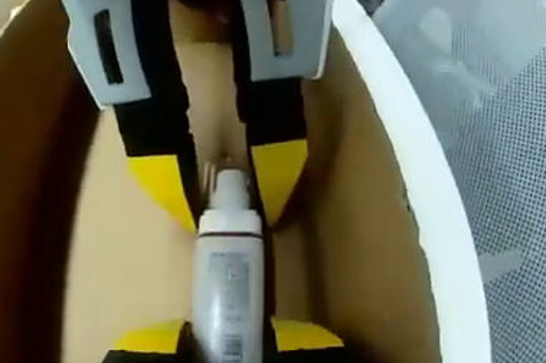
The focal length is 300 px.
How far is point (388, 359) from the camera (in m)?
0.066
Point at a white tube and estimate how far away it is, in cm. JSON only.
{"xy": [228, 311], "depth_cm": 10.4}
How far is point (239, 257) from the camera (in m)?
0.116
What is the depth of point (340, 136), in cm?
10.5
